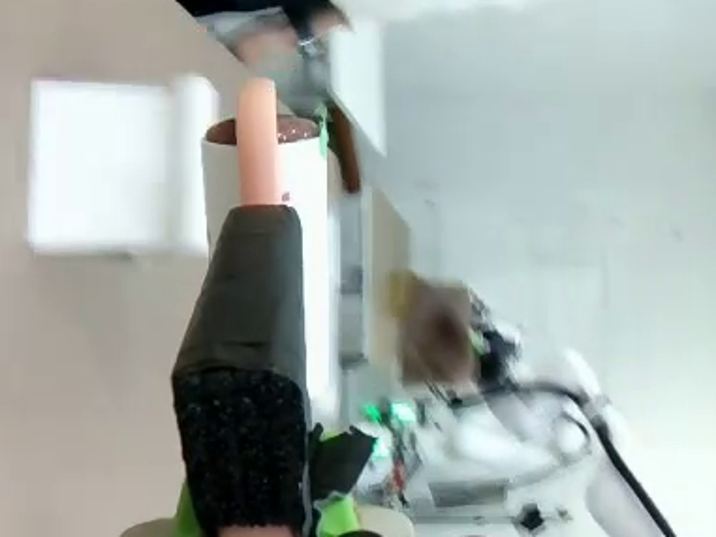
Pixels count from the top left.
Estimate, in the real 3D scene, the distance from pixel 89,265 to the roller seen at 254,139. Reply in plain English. It's about 320 millimeters.
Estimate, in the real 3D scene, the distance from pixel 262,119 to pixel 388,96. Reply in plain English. It's about 4447 millimeters.
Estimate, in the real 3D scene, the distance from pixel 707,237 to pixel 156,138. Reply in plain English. It's about 4219 millimeters.
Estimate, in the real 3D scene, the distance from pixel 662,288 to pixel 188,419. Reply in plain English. It's about 4323 millimeters.
